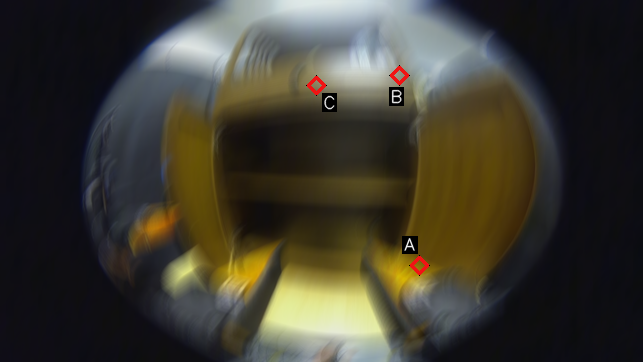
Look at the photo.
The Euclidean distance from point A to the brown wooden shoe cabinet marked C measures 18.1 in.
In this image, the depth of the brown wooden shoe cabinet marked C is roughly 10.8 in.
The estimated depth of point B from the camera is 9.1 in.
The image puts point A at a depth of 9.3 in.
